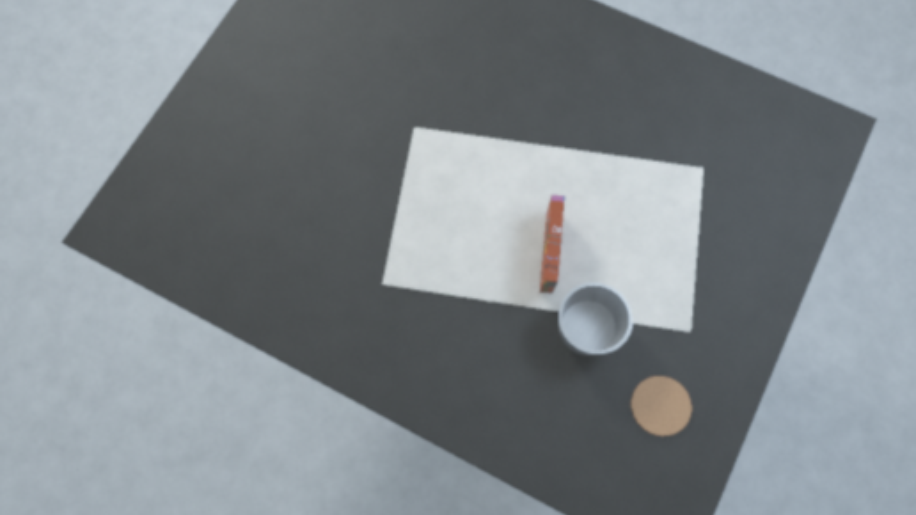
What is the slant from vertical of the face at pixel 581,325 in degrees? 90
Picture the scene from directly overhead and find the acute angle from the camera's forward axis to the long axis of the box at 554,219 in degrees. 8
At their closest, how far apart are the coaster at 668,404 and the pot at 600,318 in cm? 7.0
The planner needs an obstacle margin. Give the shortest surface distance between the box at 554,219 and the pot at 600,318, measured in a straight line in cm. 2.2
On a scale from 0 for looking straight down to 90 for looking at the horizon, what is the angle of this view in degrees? 20
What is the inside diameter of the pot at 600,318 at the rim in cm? 9.9
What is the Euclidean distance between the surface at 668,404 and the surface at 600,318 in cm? 16.2
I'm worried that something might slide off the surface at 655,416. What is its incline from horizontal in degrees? 0
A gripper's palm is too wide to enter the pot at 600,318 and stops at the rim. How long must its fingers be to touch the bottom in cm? 5.3
